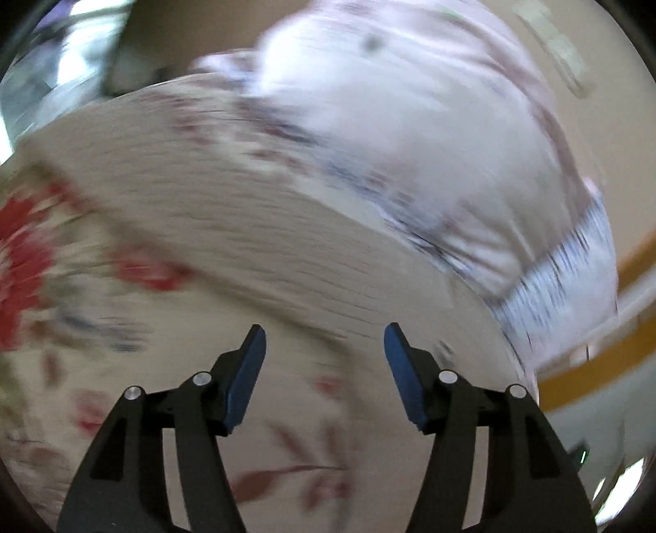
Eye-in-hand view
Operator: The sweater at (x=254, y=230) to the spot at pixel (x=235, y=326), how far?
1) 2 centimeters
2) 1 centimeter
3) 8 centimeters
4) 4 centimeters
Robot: 3)
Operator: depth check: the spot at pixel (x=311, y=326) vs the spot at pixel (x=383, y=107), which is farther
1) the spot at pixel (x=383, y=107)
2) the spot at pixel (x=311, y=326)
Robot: 1)
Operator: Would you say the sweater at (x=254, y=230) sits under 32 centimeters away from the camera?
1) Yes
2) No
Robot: 1)
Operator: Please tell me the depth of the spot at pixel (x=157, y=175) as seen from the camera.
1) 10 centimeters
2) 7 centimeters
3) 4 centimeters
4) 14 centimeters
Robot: 4)
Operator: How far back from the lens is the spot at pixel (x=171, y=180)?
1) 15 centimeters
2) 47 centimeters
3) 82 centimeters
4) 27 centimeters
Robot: 1)
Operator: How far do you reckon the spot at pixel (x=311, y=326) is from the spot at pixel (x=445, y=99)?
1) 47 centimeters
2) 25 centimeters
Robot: 2)
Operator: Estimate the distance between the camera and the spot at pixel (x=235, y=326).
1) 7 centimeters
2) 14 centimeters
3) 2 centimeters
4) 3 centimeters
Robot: 2)
